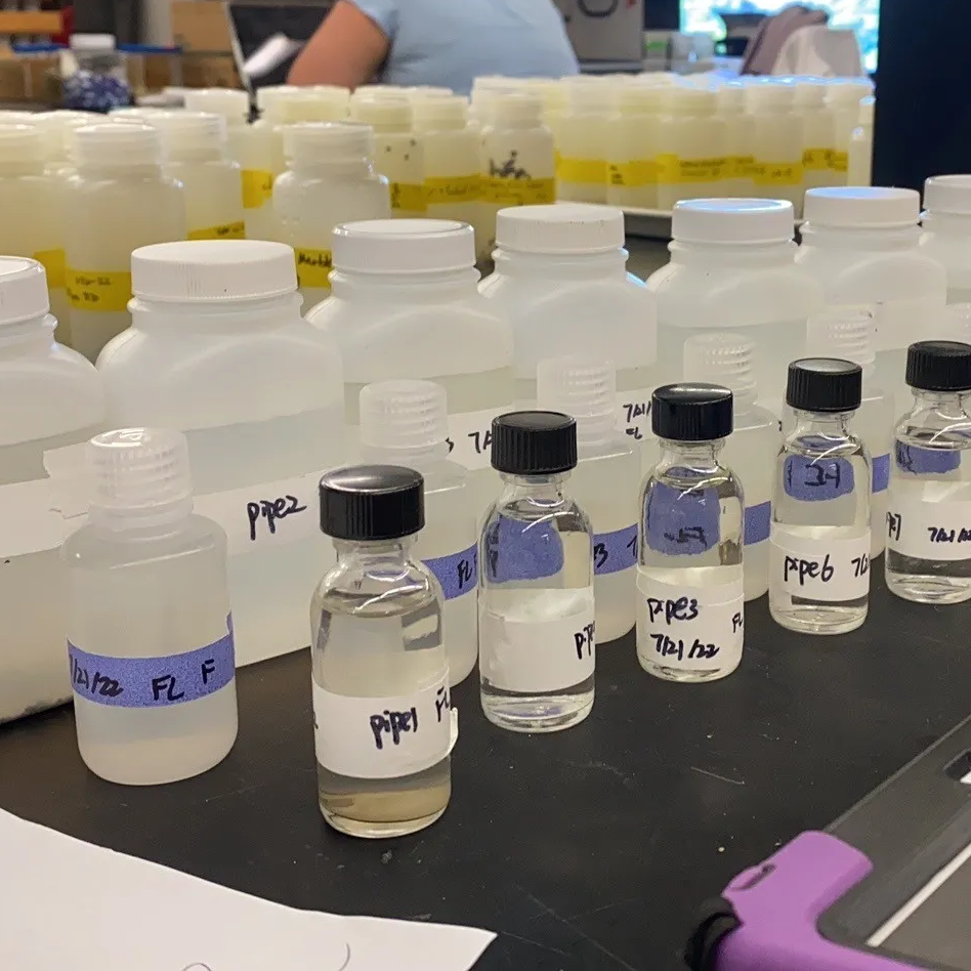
**Question:** What is the true length of the glass vial with black cap at (380,661), not its size in pixels?
[A] 19 cm
[B] 9 cm
**Answer:** B

**Question:** Measure the width of the glass vial with black cap at (380,661) from the image.
[A] 2 cm
[B] 3 cm
[C] 7 cm
**Answer:** B

**Question:** How far does the blue labeling tape at (154,674) lie from the point of view of this shot?
[A] 17 cm
[B] 49 cm
[C] 29 cm
[D] 10 cm
**Answer:** B

